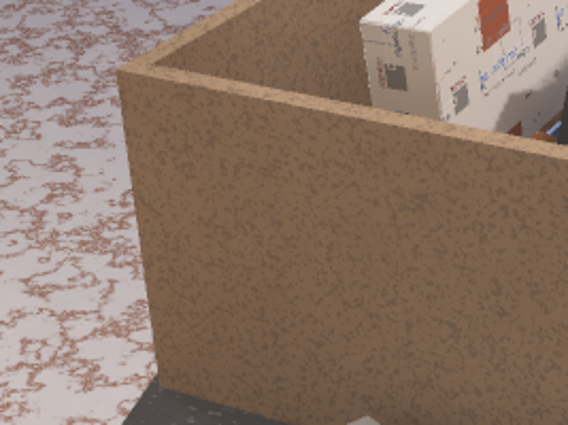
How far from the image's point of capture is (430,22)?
0.967 metres

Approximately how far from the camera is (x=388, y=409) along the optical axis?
100.6 cm

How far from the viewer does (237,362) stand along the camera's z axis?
105.2 cm

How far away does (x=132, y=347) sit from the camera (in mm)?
2873

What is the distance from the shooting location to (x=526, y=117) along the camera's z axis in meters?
1.042

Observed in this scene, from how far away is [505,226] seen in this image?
3.020ft

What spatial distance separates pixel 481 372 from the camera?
963 millimetres

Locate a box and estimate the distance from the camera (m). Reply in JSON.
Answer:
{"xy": [509, 13], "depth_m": 1.012}
